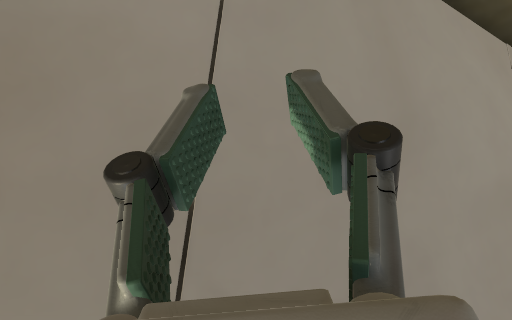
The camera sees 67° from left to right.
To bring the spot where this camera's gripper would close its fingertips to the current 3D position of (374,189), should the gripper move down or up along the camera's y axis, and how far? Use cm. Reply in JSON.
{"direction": "down", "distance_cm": 2.6}

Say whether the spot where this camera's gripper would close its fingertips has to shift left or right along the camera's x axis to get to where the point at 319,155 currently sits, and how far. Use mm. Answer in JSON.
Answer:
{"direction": "right", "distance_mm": 23}

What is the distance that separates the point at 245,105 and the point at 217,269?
185 millimetres

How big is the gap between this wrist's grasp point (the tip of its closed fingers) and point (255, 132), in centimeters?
28.0

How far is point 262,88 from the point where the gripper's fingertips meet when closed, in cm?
31.3

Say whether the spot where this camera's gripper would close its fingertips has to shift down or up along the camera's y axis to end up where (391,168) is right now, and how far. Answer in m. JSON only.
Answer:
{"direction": "down", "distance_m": 0.021}

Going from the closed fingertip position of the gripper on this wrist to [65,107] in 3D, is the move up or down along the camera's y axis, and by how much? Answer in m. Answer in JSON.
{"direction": "up", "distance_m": 0.028}

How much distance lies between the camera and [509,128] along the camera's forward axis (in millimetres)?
759

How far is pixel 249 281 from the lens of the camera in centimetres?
37.8

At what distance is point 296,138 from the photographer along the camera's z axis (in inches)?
18.36

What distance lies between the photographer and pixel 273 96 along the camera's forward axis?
468 millimetres

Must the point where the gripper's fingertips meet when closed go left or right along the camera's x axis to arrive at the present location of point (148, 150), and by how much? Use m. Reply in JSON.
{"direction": "left", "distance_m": 0.035}

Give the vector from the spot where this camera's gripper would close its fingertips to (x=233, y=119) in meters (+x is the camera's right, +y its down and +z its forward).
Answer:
(-0.024, -0.027, 0.270)

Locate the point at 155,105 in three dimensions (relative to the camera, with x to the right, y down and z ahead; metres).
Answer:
(-0.100, -0.054, 0.384)

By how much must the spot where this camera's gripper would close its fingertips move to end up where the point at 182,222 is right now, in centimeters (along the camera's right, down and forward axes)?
(-6.8, 7.7, 20.4)

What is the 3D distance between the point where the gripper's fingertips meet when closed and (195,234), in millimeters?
233

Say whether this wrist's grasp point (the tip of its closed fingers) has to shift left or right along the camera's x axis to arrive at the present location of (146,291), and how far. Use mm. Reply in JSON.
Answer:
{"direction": "left", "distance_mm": 25}

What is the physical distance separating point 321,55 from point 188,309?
0.509 metres

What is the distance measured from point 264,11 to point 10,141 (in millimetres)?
338

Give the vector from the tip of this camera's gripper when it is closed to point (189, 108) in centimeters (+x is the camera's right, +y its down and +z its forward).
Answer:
(-2.4, -0.1, -1.4)
